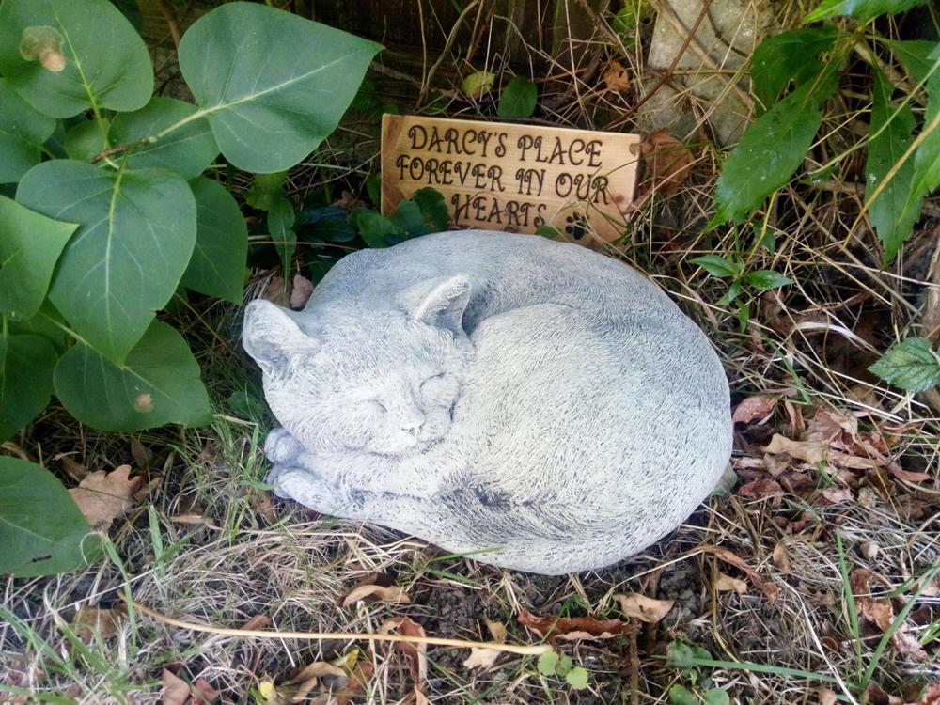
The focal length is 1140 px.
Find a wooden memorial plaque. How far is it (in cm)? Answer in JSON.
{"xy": [513, 173], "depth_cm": 83.2}
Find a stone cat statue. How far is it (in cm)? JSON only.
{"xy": [494, 399], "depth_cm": 61.1}
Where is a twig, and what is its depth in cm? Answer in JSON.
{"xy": [342, 634], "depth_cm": 64.4}
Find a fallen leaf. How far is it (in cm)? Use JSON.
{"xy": [575, 627], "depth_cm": 66.9}
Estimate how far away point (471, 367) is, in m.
0.624
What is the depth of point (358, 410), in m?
0.604
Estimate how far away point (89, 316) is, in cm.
57.8
